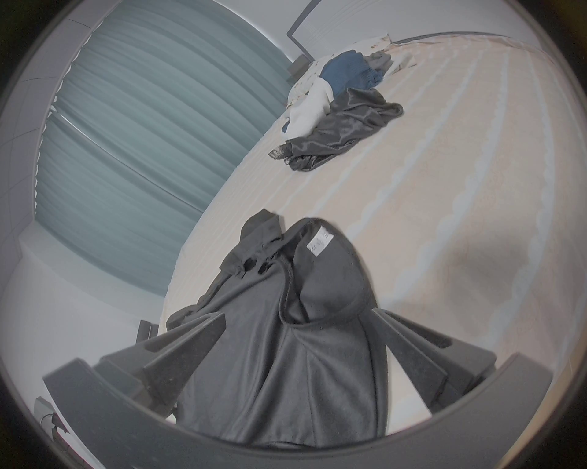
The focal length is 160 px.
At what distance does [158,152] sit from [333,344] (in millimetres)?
1791

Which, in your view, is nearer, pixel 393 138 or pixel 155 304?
pixel 393 138

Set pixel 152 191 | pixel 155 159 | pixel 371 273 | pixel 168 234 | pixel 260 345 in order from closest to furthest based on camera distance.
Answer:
1. pixel 371 273
2. pixel 260 345
3. pixel 155 159
4. pixel 152 191
5. pixel 168 234

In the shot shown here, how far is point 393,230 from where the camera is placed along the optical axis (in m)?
0.14

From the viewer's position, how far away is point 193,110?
100.2cm

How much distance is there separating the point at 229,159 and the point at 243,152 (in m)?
0.15

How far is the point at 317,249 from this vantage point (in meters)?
0.19

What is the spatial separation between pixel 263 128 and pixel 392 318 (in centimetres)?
164.2

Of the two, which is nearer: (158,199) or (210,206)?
(210,206)

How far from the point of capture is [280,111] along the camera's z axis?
1.26m

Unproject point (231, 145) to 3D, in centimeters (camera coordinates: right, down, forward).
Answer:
(-56.4, -82.5, 129.5)

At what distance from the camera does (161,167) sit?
1151 millimetres

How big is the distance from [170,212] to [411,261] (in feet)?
6.26

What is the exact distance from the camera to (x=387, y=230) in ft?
0.46

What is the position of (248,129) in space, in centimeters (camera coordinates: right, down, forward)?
(-40.8, -96.9, 126.0)

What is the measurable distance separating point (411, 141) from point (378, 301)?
20.2 cm

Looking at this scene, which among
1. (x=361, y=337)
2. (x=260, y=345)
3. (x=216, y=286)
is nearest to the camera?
(x=361, y=337)

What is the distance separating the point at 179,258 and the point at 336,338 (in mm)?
1374

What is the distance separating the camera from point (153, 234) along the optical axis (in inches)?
56.86

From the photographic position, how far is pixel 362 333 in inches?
4.31

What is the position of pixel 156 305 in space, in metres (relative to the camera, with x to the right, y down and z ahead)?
(-2.014, 1.047, 1.765)

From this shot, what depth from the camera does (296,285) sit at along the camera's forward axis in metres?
0.18

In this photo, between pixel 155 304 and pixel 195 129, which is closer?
pixel 195 129
